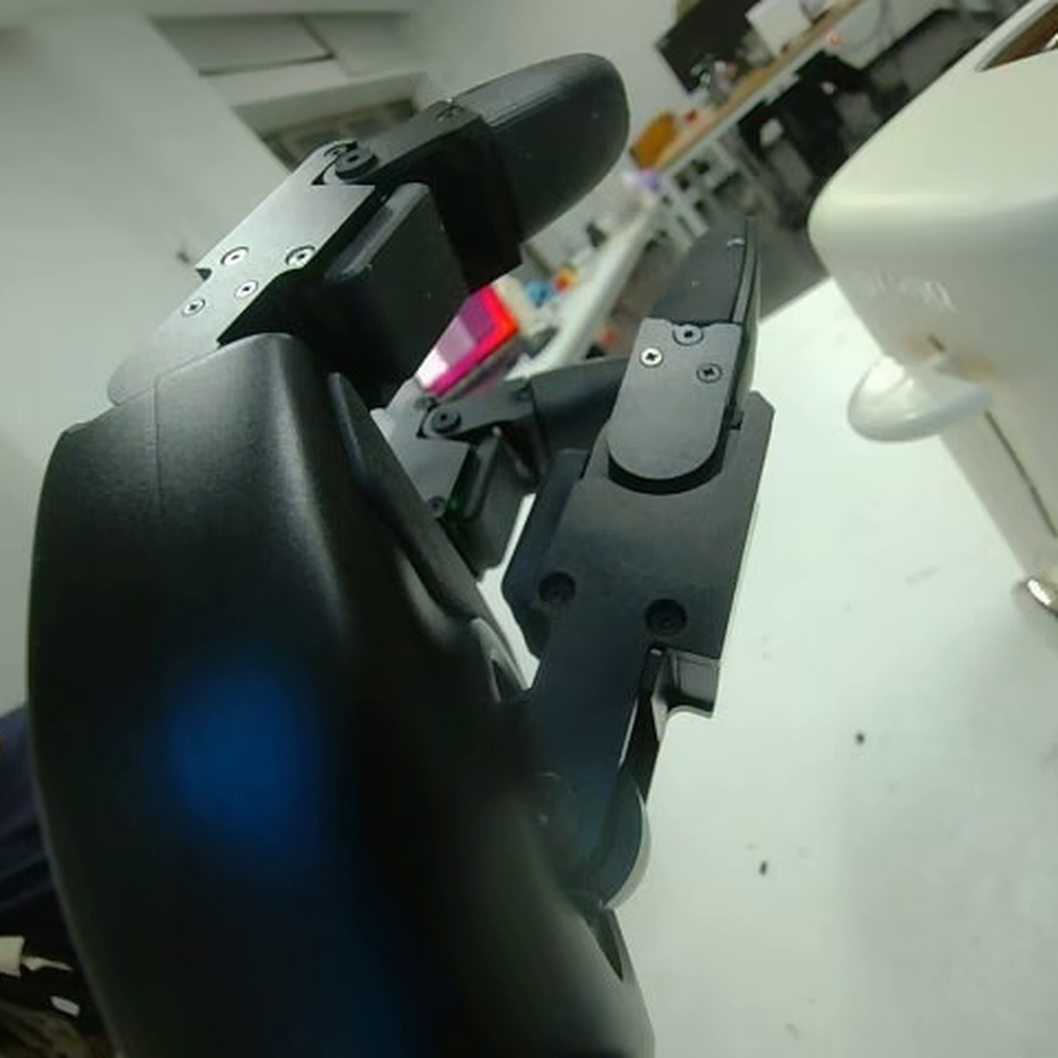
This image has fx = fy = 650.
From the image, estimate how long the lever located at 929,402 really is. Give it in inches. 1.2 inches
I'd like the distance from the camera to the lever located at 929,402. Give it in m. 0.146 metres
